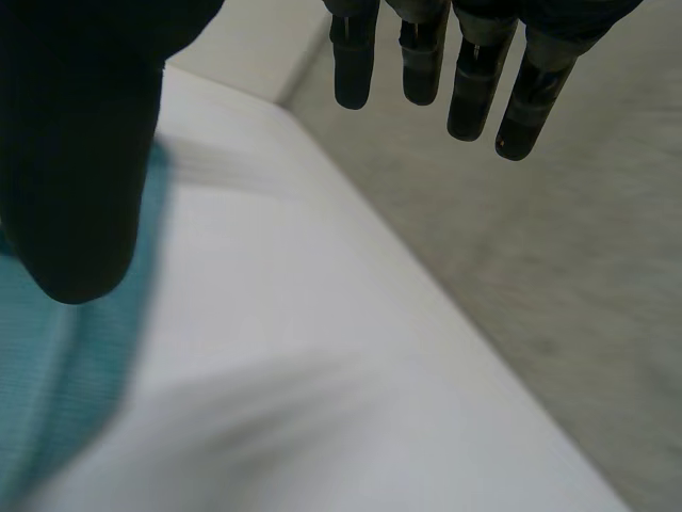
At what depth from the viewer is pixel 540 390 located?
0.67 meters

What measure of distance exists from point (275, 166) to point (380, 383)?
419mm

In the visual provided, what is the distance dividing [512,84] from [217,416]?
0.67m

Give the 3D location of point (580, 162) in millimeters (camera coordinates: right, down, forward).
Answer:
(368, -136, 631)

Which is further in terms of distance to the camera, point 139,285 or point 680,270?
point 680,270

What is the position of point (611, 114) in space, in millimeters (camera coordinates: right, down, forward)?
(400, -201, 607)

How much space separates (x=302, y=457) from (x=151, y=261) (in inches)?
8.60

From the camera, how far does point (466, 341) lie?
67.8 cm

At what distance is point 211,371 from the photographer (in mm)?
343

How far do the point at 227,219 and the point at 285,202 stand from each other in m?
0.15

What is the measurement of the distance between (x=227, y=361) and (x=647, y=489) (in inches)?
24.45

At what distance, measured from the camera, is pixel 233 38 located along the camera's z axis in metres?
0.83

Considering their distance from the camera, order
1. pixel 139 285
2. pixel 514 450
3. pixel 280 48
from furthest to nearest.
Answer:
pixel 280 48, pixel 514 450, pixel 139 285

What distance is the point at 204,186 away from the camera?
540 mm

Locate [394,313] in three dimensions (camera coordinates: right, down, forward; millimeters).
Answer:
(83, 87, 608)

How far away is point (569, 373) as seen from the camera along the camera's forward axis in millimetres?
642

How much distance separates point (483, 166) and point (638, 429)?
0.46 metres

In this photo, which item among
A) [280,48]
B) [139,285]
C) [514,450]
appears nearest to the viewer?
[139,285]

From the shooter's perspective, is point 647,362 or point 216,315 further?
point 647,362

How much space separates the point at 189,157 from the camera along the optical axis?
22.41 inches

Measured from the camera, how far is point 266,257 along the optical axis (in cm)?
51.0

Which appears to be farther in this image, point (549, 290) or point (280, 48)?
point (280, 48)

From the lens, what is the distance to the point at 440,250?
2.533ft
